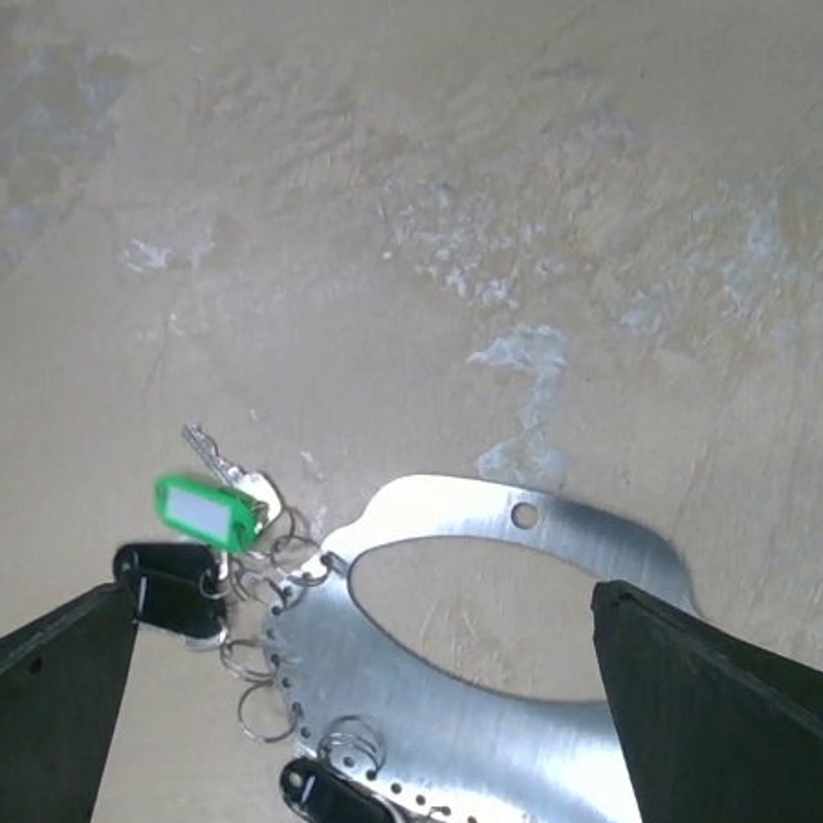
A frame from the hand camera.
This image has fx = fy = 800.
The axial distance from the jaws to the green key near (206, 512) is 0.109 meters.
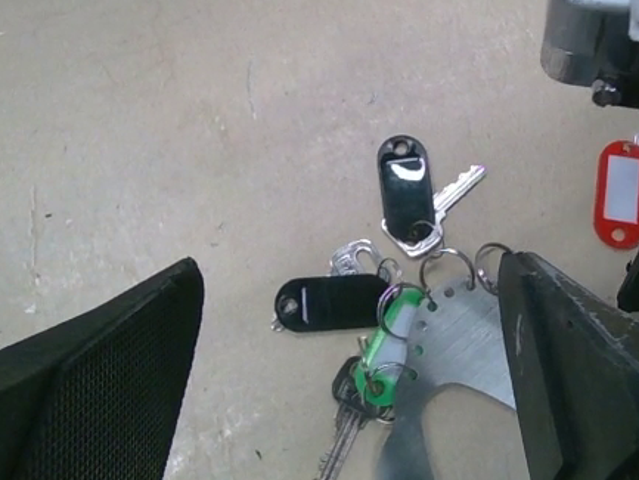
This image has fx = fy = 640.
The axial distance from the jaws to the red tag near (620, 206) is 0.090 meters.
